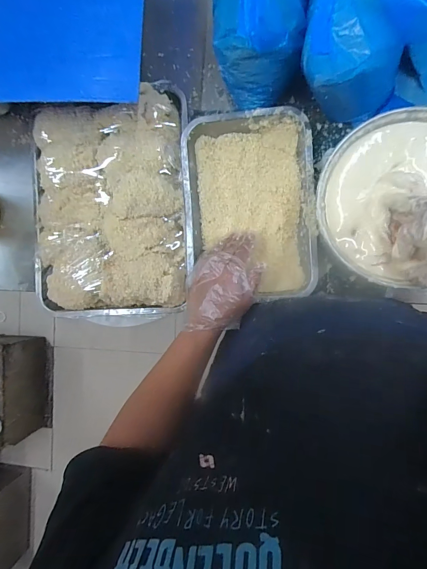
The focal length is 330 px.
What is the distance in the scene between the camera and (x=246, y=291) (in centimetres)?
49.7

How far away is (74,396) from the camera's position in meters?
1.48

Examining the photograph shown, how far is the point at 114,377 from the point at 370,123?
58.08 inches

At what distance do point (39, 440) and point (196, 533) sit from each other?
1.69 meters

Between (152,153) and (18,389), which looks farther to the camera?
(18,389)

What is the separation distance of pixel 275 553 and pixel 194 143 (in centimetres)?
53.8

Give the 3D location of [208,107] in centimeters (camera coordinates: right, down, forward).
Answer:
(-0.9, -31.8, 59.4)

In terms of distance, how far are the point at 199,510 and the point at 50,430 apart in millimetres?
1669

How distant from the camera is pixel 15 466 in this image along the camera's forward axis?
1488mm

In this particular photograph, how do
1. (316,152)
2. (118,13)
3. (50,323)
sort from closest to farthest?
(118,13), (316,152), (50,323)

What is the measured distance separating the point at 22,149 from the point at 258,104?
1.490 ft

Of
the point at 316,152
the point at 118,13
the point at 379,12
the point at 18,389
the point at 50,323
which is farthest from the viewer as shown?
the point at 50,323

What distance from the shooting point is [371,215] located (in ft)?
1.51

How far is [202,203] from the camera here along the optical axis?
57.1 centimetres

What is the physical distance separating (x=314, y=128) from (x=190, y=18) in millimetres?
305

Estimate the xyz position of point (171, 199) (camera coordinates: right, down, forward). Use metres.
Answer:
(-0.068, -0.137, 0.531)

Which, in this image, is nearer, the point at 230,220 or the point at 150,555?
the point at 150,555

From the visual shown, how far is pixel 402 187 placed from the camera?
440mm

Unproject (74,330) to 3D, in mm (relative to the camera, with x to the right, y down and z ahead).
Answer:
(-636, 210, 1522)

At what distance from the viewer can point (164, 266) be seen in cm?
52.4

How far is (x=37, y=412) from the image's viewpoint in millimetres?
1509

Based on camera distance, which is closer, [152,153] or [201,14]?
[152,153]

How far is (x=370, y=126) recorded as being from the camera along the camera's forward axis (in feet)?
1.46
